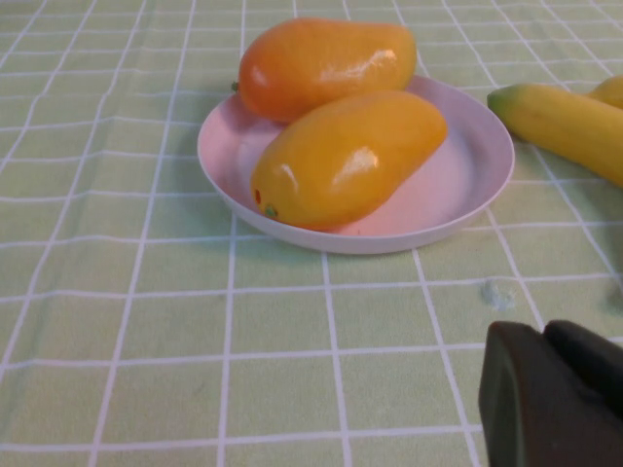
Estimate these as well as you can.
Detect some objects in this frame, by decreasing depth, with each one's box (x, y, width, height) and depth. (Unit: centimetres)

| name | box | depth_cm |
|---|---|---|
| yellow banana | [585, 75, 38, 34] | 39.6 |
| pink plate | [198, 76, 317, 178] | 36.7 |
| orange mango | [237, 18, 180, 105] | 36.1 |
| yellow banana | [487, 84, 136, 104] | 35.1 |
| orange mango | [250, 90, 198, 141] | 28.8 |

